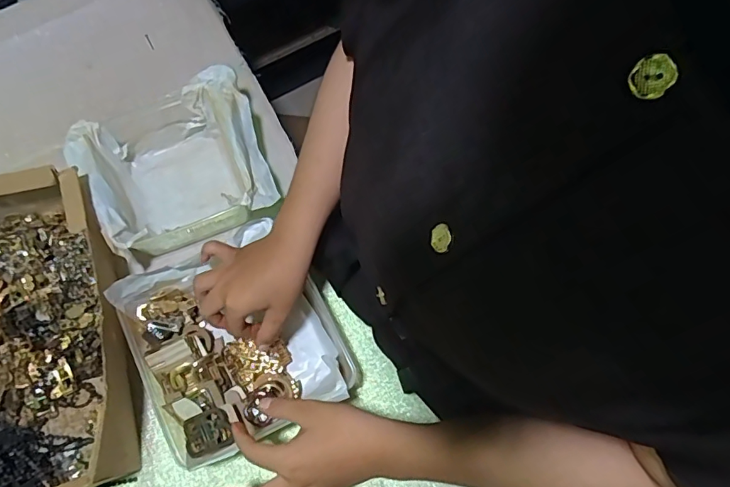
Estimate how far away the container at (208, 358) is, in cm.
50.3
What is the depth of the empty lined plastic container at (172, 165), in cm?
56.0
